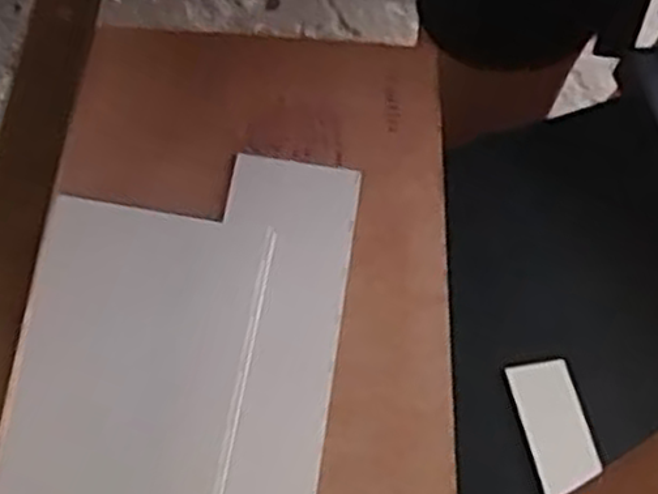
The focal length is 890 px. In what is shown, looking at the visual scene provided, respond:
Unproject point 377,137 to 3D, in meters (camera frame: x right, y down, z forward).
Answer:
(0.021, -0.047, 0.404)

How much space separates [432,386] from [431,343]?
19 millimetres

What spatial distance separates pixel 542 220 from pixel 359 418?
127mm

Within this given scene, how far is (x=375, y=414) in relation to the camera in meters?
0.339

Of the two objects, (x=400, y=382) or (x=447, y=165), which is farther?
(x=447, y=165)

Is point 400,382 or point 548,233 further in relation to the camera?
point 548,233

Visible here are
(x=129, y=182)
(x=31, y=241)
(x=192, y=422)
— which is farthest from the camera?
(x=129, y=182)

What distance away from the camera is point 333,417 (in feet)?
1.106

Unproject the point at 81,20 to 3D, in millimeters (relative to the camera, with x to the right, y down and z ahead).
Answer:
(-91, -83, 333)

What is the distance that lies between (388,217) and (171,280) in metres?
0.096

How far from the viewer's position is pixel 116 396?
1.097 feet

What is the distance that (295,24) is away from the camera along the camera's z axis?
4.731ft

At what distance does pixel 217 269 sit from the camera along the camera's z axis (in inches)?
14.33

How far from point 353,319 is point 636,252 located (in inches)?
5.05

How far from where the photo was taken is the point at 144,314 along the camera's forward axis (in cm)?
35.4

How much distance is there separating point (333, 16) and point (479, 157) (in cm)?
108.7

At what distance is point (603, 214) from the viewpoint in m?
0.400

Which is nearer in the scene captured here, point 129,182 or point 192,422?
point 192,422

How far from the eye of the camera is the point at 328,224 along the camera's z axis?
37.5 centimetres

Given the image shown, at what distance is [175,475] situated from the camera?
1.052ft

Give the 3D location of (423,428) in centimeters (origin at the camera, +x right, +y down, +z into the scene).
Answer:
(3.7, 7.0, 33.9)

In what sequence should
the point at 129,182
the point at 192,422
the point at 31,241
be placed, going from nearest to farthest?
1. the point at 31,241
2. the point at 192,422
3. the point at 129,182

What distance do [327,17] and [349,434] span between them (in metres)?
1.194
